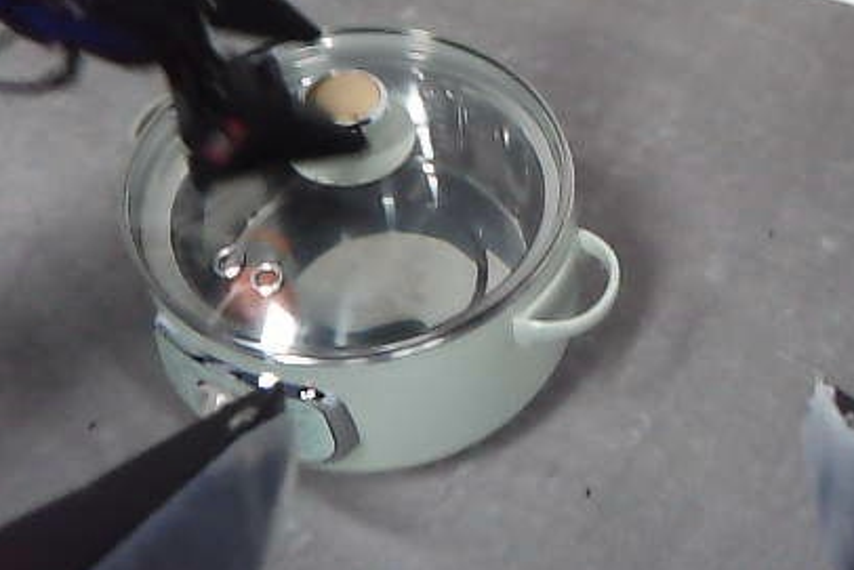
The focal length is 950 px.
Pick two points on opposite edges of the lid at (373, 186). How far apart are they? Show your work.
Actual size ≈ 23.5 cm
Edges: (156, 296), (541, 103)
Apparent size = √((541 - 156)² + (296 - 103)²) = 431 px
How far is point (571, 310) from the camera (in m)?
0.535
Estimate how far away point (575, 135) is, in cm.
73.4
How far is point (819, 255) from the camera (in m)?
0.664
